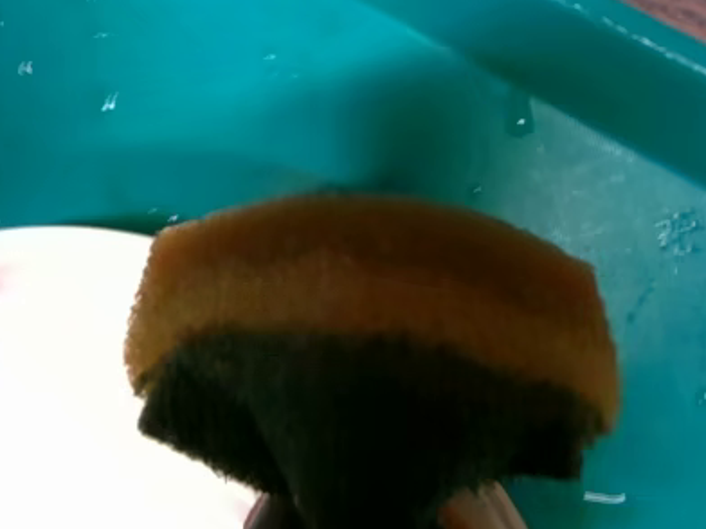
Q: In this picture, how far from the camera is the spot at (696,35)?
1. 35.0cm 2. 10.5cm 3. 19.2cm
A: 2
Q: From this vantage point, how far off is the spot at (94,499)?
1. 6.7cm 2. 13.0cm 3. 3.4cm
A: 2
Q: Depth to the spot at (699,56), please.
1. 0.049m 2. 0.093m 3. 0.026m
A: 2
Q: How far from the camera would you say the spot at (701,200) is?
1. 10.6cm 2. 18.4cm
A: 1
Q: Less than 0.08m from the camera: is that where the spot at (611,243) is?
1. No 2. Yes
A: 1
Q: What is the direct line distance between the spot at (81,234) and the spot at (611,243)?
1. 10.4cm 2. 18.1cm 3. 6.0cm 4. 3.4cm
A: 1
